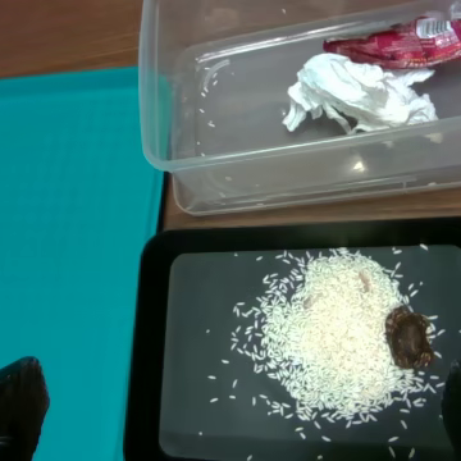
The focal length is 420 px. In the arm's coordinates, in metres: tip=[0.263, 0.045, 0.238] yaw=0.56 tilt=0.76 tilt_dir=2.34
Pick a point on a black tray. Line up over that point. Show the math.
Black tray: at (243, 434)
Spot straight below the gripper: (302, 367)
Gap right in the picture ≈ -0.047 m
Gap up in the picture ≈ -0.050 m
Picture right, in the arm's axes = (cos(yaw), sin(yaw)) = (cos(0.56), sin(0.56)) = (0.847, 0.531)
Picture up, in the arm's axes = (-sin(yaw), cos(yaw)) = (-0.531, 0.847)
Move = gap right · picture right + gap up · picture up = -0.047 · (0.847, 0.531) + (-0.050) · (-0.531, 0.847) = (-0.013, -0.067) m
Target = tip + move = (0.263, 0.045) + (-0.013, -0.067) = (0.250, -0.022) m
Length of the move = √((-0.013)² + (-0.067)²) = 0.068 m
Lined up before moving (within 0.02 m)? 0.068 ≥ 0.02, so no
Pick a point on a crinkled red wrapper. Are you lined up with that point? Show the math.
Crinkled red wrapper: at (420, 44)
Spot straight below the gripper: (302, 367)
Gap right in the picture ≈ 0.113 m
Gap up in the picture ≈ 0.269 m
Picture right, in the arm's axes = (cos(yaw), sin(yaw)) = (cos(0.56), sin(0.56)) = (0.847, 0.531)
Picture up, in the arm's axes = (-sin(yaw), cos(yaw)) = (-0.531, 0.847)
Move = gap right · picture right + gap up · picture up = 0.113 · (0.847, 0.531) + 0.269 · (-0.531, 0.847) = (-0.047, 0.288) m
Target = tip + move = (0.263, 0.045) + (-0.047, 0.288) = (0.216, 0.333) m
Length of the move = √((-0.047)² + 0.288²) = 0.292 m
Lined up (within 0.02 m)? 0.292 ≥ 0.02, so no
